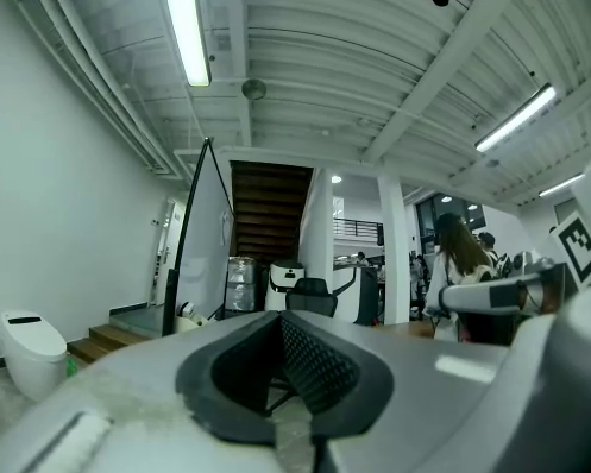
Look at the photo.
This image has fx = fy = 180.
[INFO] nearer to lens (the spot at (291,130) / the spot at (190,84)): spot at (190,84)
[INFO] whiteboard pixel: (199,238)
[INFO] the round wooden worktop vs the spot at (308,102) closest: Not in the image.
